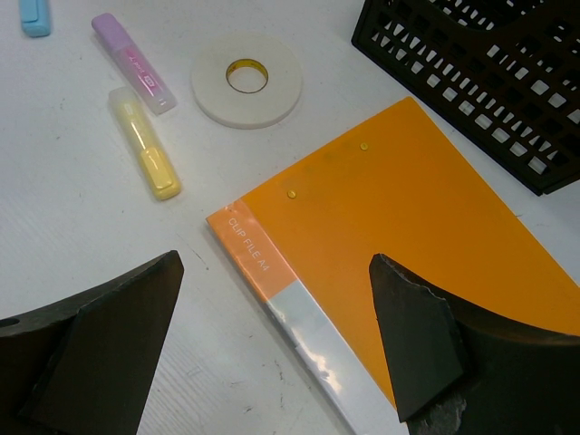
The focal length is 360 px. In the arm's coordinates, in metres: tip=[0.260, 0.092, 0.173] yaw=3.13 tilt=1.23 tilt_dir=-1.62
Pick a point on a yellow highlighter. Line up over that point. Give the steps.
Yellow highlighter: pixel (164, 183)
Where the gripper would land: (261, 302)
Gap right in the picture ≈ -0.087 m
Gap up in the picture ≈ 0.098 m
Picture right, in the arm's axes = (cos(yaw), sin(yaw)) = (cos(3.13), sin(3.13)) = (-1.000, 0.012)
Picture up, in the arm's axes = (-sin(yaw), cos(yaw)) = (-0.012, -1.000)
Move = gap right × picture right + gap up × picture up = -0.087 × (-1.000, 0.012) + 0.098 × (-0.012, -1.000) = (0.086, -0.099) m
New position = tip + move = (0.260, 0.092) + (0.086, -0.099) = (0.346, -0.007) m
Length of the move = √(0.086² + (-0.099)²) = 0.131 m
Already lined up (within 0.02 m)? 0.131 ≥ 0.02, so no
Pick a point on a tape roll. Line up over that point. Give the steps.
Tape roll: pixel (238, 109)
Where the gripper would land: (261, 302)
Gap right in the picture ≈ -0.029 m
Gap up in the picture ≈ 0.183 m
Picture right, in the arm's axes = (cos(yaw), sin(yaw)) = (cos(3.13), sin(3.13)) = (-1.000, 0.012)
Picture up, in the arm's axes = (-sin(yaw), cos(yaw)) = (-0.012, -1.000)
Move = gap right × picture right + gap up × picture up = -0.029 × (-1.000, 0.012) + 0.183 × (-0.012, -1.000) = (0.027, -0.183) m
New position = tip + move = (0.260, 0.092) + (0.027, -0.183) = (0.287, -0.091) m
Length of the move = √(0.027² + (-0.183)²) = 0.185 m
Already lined up (within 0.02 m)? 0.185 ≥ 0.02, so no
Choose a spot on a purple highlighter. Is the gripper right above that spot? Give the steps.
Purple highlighter: pixel (118, 43)
Where the gripper would land: (261, 302)
Gap right in the picture ≈ -0.147 m
Gap up in the picture ≈ 0.239 m
Picture right, in the arm's axes = (cos(yaw), sin(yaw)) = (cos(3.13), sin(3.13)) = (-1.000, 0.012)
Picture up, in the arm's axes = (-sin(yaw), cos(yaw)) = (-0.012, -1.000)
Move = gap right × picture right + gap up × picture up = -0.147 × (-1.000, 0.012) + 0.239 × (-0.012, -1.000) = (0.144, -0.241) m
New position = tip + move = (0.260, 0.092) + (0.144, -0.241) = (0.404, -0.149) m
Length of the move = √(0.144² + (-0.241)²) = 0.281 m
Lined up (within 0.02 m)? 0.281 ≥ 0.02, so no
